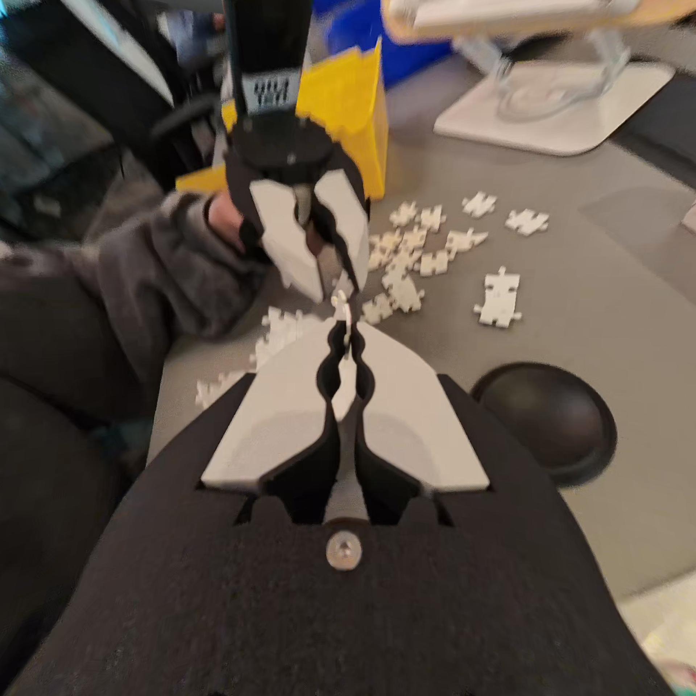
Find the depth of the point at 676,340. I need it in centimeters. roughly 21 centimeters
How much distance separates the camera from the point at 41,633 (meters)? roughly 0.25 meters
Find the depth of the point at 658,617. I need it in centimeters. roughly 15 centimeters
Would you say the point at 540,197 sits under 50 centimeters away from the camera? yep
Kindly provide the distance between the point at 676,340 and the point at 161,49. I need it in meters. roughly 2.15 meters
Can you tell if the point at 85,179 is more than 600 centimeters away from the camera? nope
